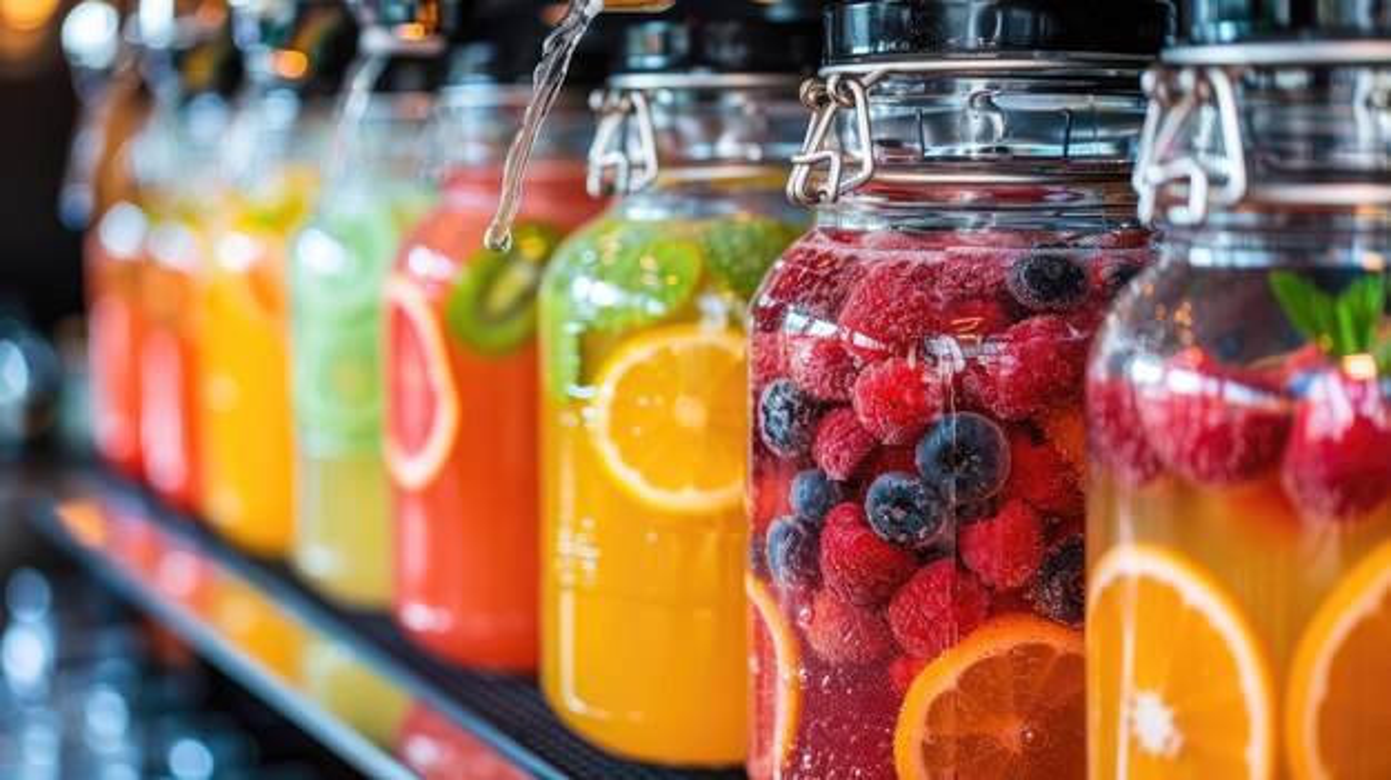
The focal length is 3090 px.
The Euclidean distance from the stainless steel clasp near <1192, 143> to the glass jar near <661, 403> measures 24.7 centimetres.
Comparing the raspberry near <1214, 421> with the lemon slice near <674, 418>, the object at greater depth is the lemon slice.
The stainless steel clasp near <1192, 143> sits 71.0 centimetres from the camera.
